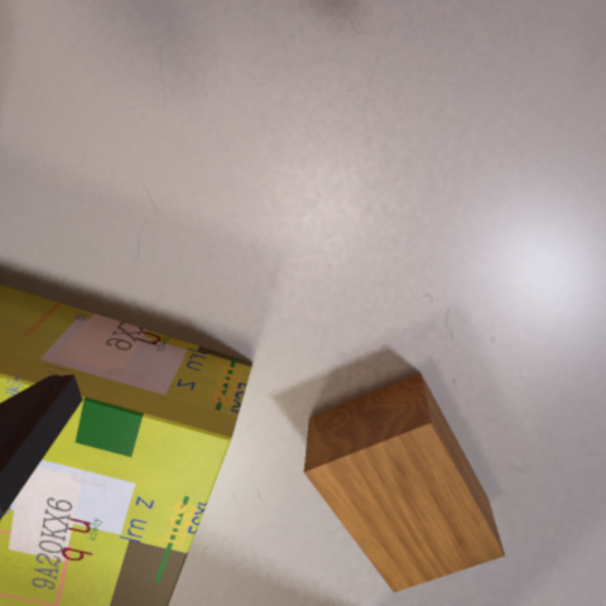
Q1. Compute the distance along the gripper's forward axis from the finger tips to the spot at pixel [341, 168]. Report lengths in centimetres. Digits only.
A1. 10.7

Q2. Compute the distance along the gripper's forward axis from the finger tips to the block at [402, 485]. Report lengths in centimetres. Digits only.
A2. 7.4

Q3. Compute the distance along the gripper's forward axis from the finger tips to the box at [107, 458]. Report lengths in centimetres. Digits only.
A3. 6.0

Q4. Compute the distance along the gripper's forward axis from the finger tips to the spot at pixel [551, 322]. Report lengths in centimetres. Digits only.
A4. 10.6

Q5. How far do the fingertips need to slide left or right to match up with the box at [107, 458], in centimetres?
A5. left 8.3

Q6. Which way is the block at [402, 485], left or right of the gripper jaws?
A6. right

